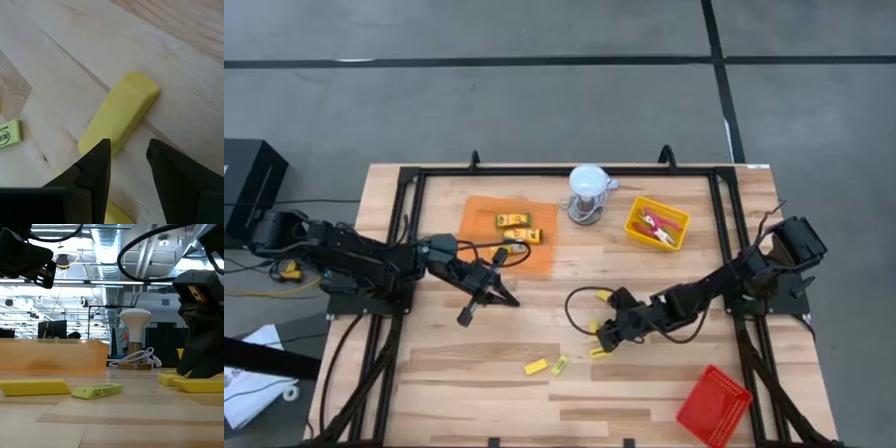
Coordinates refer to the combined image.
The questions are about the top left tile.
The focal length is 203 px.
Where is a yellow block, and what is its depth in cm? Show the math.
Location: (119, 111)
Edge pixels: (101, 105), (134, 129)
Apparent size = √((134 − 101)² + (129 − 105)²) = 41 px
Physical size ≈ 2.3 cm
Distance = focal length × physical size / apparent size = 203 × 2.3 / 41 = 11.4 cm
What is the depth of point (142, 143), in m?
0.114
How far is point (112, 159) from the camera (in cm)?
12.5
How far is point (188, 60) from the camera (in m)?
0.101
